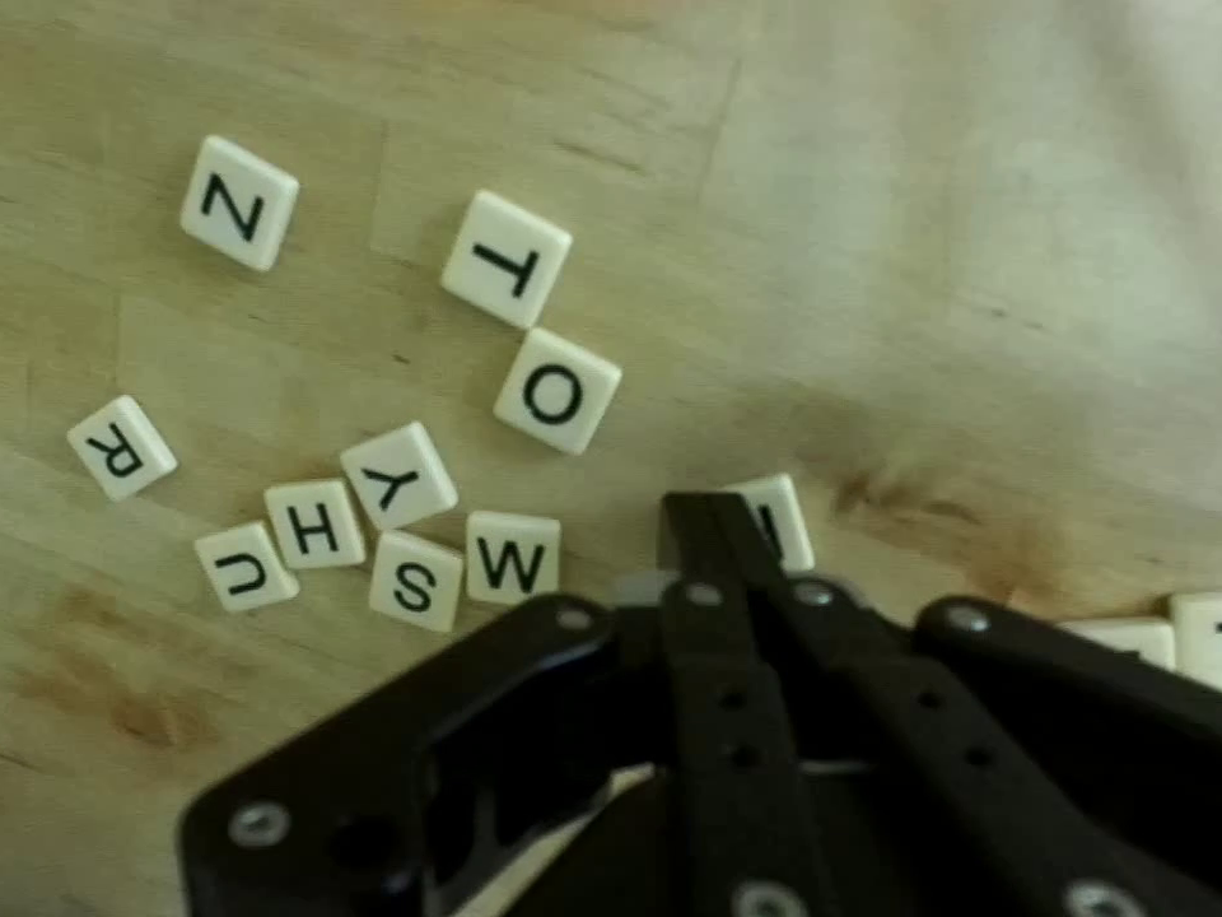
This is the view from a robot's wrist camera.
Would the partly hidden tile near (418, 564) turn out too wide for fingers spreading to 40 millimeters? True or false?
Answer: False.
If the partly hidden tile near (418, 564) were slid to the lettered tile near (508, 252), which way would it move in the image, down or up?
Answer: up
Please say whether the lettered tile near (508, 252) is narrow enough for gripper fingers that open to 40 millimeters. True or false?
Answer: True.
